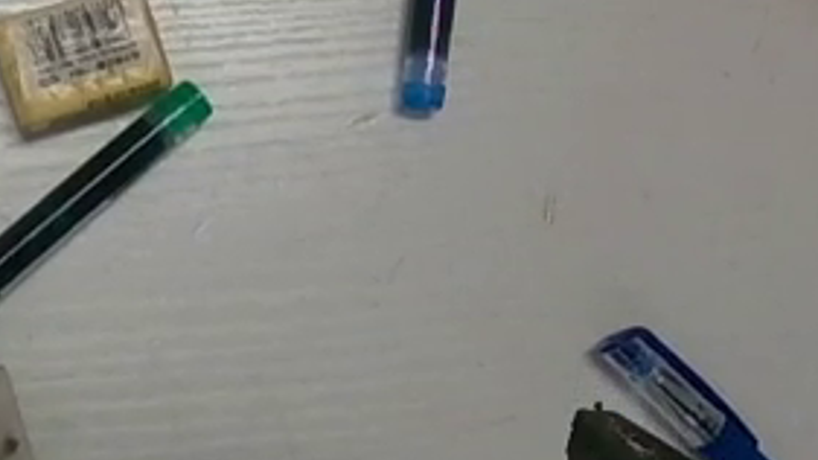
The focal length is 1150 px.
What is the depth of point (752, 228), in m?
0.281
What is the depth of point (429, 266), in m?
0.260
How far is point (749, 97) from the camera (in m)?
0.279
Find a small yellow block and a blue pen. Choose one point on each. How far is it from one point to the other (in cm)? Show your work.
Small yellow block: pixel (82, 59), depth ≈ 22.9 cm
Blue pen: pixel (432, 10), depth ≈ 25.4 cm
Gap across the image ≈ 7.5 cm
Depth gap = 25.4 − 22.9 = 2.5 cm
Straight-line distance = √(gap across the image² + depth gap²) = √(7.5² + 2.5²) = 7.9 cm
